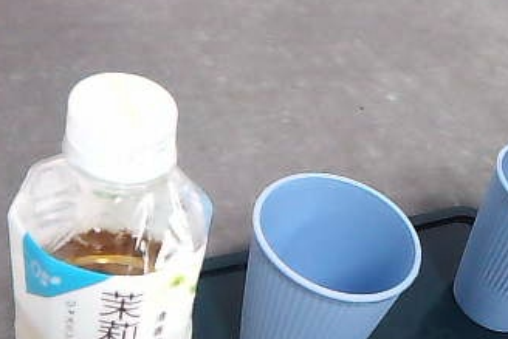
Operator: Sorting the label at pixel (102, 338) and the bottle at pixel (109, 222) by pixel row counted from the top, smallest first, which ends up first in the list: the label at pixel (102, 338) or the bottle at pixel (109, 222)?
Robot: The bottle.
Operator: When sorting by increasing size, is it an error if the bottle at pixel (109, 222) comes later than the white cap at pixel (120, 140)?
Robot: No.
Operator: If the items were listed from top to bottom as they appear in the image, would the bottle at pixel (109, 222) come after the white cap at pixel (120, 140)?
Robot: Yes.
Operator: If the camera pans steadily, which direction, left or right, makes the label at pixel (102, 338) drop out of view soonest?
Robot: Right.
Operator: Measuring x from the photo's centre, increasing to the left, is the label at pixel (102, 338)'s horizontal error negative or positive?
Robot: Positive.
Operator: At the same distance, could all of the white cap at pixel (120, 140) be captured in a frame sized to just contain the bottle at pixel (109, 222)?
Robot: Yes.
